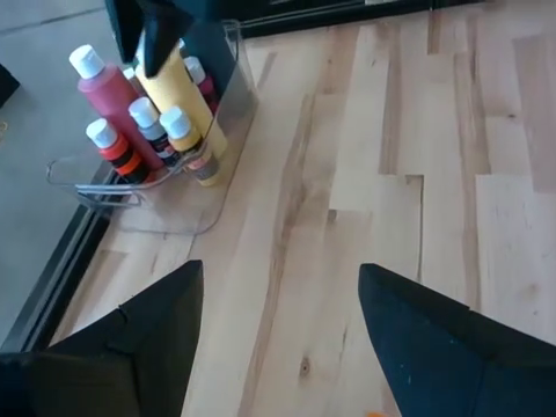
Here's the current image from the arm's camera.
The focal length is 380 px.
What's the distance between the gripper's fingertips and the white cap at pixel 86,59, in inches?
15
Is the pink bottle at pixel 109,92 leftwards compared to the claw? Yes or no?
Yes.
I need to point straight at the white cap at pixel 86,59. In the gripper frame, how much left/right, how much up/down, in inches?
left 7, up 3
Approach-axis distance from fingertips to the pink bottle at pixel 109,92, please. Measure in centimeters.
33
